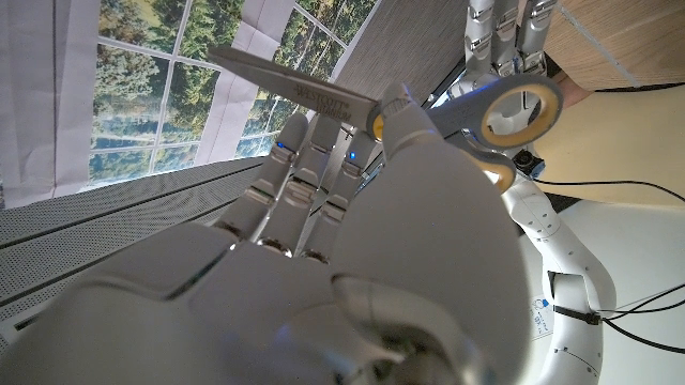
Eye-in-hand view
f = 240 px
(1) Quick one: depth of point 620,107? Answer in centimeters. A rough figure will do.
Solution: 135 cm.
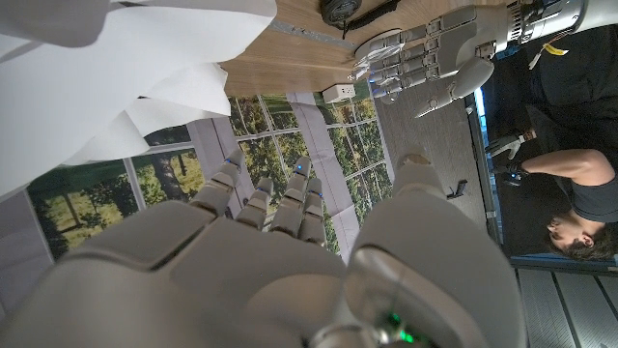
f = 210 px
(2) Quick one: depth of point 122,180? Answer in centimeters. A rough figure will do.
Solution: 37 cm.
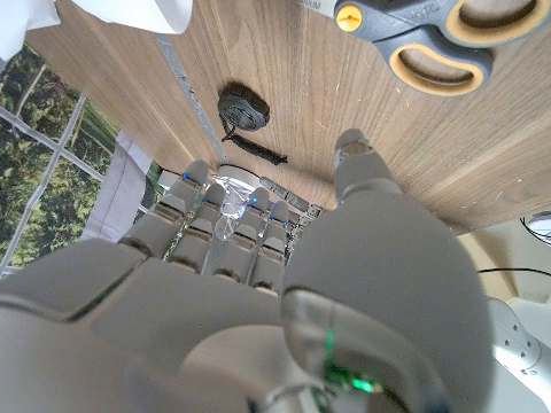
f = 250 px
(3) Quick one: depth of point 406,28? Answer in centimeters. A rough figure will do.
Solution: 17 cm.
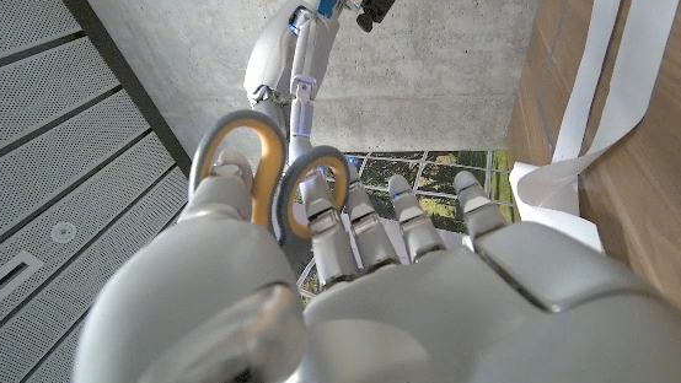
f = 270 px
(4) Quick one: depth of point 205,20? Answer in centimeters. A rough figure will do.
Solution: 98 cm.
